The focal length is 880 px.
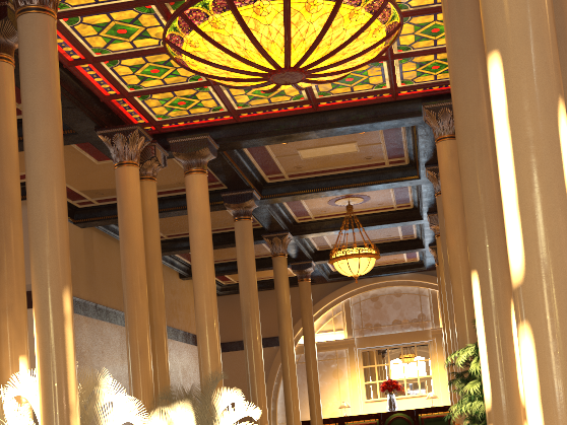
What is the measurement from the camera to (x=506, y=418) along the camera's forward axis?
23.3 ft

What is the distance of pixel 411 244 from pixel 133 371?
45.1 ft

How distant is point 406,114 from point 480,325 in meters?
7.18

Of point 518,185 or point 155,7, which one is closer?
point 518,185

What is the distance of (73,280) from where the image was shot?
18356mm

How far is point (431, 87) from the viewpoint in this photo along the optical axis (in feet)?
45.1

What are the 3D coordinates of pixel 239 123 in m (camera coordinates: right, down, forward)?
(-0.70, -1.39, 14.46)

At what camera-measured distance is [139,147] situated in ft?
44.6

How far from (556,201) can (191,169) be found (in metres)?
10.4

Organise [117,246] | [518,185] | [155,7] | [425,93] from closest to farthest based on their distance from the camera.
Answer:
[518,185] < [155,7] < [425,93] < [117,246]

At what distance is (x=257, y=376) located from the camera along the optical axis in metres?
16.6

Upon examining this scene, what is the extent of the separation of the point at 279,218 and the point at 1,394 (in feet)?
40.2

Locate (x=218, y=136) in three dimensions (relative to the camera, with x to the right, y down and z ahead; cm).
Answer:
(-102, -119, 1456)

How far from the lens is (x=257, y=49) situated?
1068 cm

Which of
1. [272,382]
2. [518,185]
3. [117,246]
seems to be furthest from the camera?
[272,382]

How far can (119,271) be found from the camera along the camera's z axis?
21.1m

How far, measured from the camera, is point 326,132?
570 inches

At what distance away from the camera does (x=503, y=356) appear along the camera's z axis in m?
7.23

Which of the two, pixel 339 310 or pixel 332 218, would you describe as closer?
pixel 332 218

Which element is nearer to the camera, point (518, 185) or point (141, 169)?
point (518, 185)

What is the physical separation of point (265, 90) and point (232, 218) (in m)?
8.87

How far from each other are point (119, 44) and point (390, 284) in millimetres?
19200

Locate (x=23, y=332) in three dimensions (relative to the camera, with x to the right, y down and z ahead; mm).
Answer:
(-2582, 1217, 9020)
